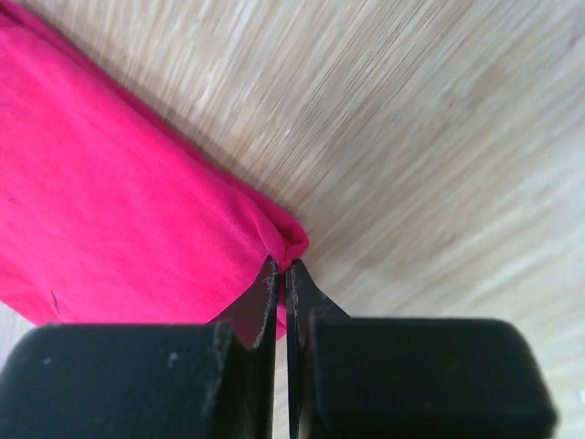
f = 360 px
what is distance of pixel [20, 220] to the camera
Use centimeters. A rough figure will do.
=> 22 cm
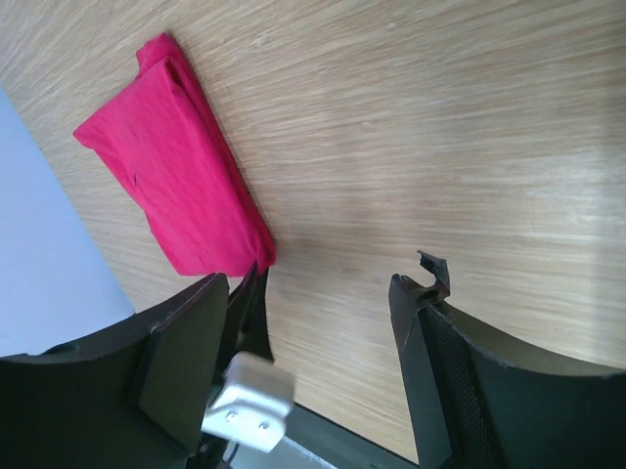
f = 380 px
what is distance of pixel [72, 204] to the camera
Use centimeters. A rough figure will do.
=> 76 cm
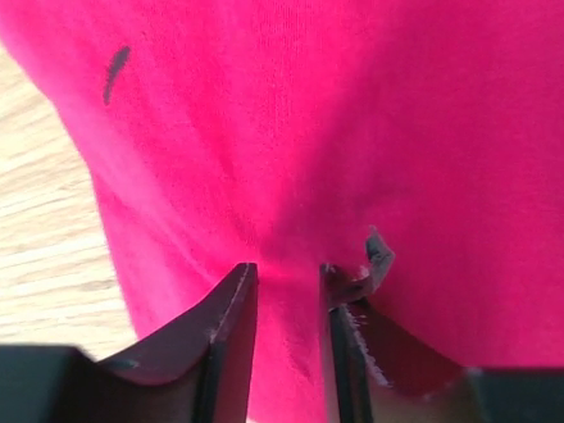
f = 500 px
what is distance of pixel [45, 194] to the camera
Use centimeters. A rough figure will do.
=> 26 cm
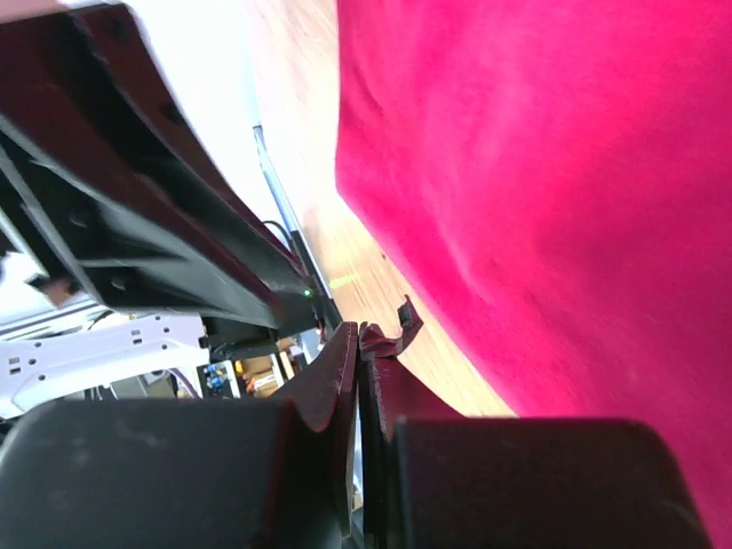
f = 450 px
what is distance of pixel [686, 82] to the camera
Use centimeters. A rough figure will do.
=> 7 cm
